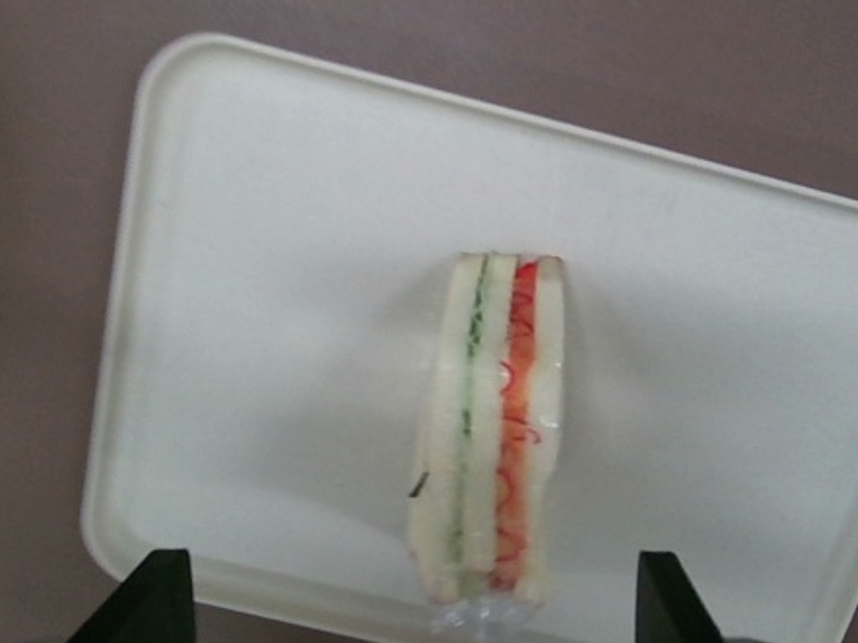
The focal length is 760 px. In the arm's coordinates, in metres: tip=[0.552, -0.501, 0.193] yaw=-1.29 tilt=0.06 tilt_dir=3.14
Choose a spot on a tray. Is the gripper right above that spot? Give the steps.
Tray: pixel (771, 333)
Where the gripper would land: (448, 383)
Error right in the image ≈ 0.145 m
Error up in the image ≈ 0.004 m
Image right, in the arm's axes = (cos(yaw), sin(yaw)) = (cos(-1.29), sin(-1.29)) = (0.277, -0.961)
Image up, in the arm's axes = (-sin(yaw), cos(yaw)) = (0.961, 0.277)
Move = error right × image right + error up × image up = 0.145 × (0.277, -0.961) + 0.004 × (0.961, 0.277) = (0.044, -0.138) m
Target = tip + move = (0.552, -0.501) + (0.044, -0.138) = (0.596, -0.639) m
Distance to move = √(0.044² + (-0.138)²) = 0.145 m
Lined up (within 0.02 m)? 0.145 ≥ 0.02, so no
